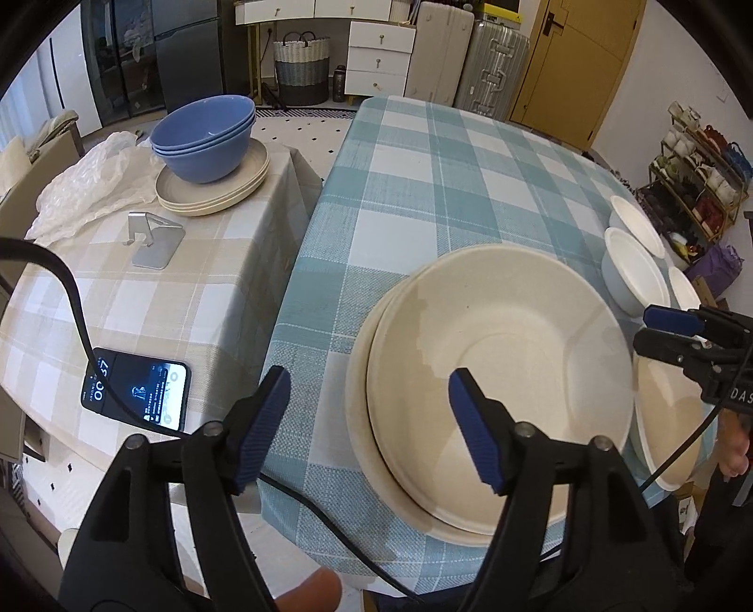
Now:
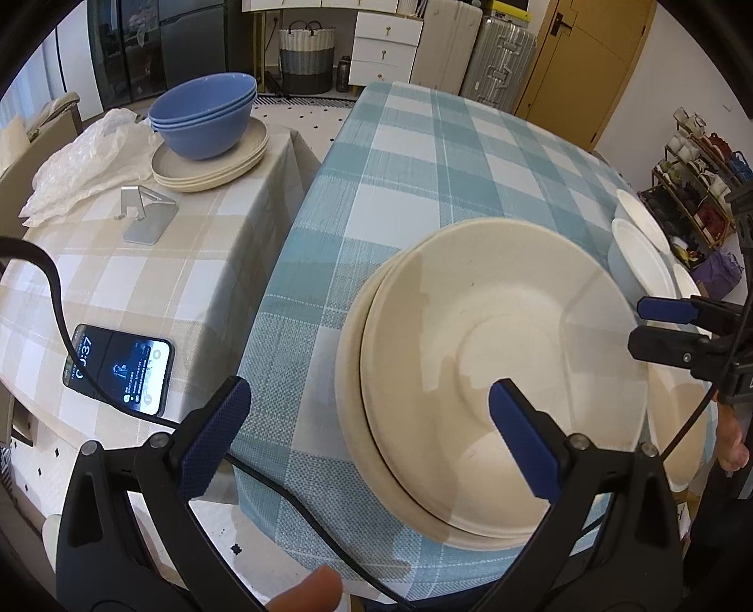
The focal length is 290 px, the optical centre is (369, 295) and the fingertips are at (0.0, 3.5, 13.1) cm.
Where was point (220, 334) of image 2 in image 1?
[233, 355]
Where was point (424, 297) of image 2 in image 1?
[423, 323]
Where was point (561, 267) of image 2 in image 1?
[552, 286]
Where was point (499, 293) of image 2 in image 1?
[495, 314]
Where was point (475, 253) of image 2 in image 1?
[470, 279]
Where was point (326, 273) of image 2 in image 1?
[333, 300]
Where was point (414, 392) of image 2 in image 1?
[416, 409]
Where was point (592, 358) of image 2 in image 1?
[584, 371]
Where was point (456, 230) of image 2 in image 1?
[455, 258]
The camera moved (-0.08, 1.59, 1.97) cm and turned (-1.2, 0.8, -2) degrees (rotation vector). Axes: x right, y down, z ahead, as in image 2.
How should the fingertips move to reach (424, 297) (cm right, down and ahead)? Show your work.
In image 1: (423, 323)
Lens distortion: small
Corrected for the turn = (423, 323) rotated by (1.2, -0.8, 2) degrees = (418, 319)
Parallax in y = 319 - 297 = 22 px
Pixels from centre = 319 - 295 = 24 px
Depth = (focal length × move down - pixels from centre × move ahead) / parallax = (290 × 1.59 - 24 × 1.97) / 22 = (461.1 - 47.28) / 22 = 413.82 / 22 = 18.8 cm
Right of the camera = (x - centre x) × depth / focal length = (424 - 369) × 18.8 / 290 = 3.6 cm
Down from the camera = (y - centre y) × depth / focal length = (297 - 295) × 18.8 / 290 = 0.1 cm
From the fingertips = (right, down, depth) - fingertips = (3.6, 0.1, 18.8) - (0.0, 3.5, 13.1) = (3.6, -3.4, 5.7) cm
Would the fingertips close on that exact spot? no
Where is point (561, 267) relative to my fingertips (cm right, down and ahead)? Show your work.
In image 1: (552, 286)
Lens distortion: too large to triangulate
Estimated depth ≈ 20.7 cm
Right of the camera ≈ 16.3 cm
Down from the camera ≈ -2.3 cm
From the fingertips = (right, down, depth) - fingertips = (16.3, -2.3, 20.7) - (0.0, 3.5, 13.1) = (16.3, -5.8, 7.6) cm
Would the fingertips close on that exact spot? no
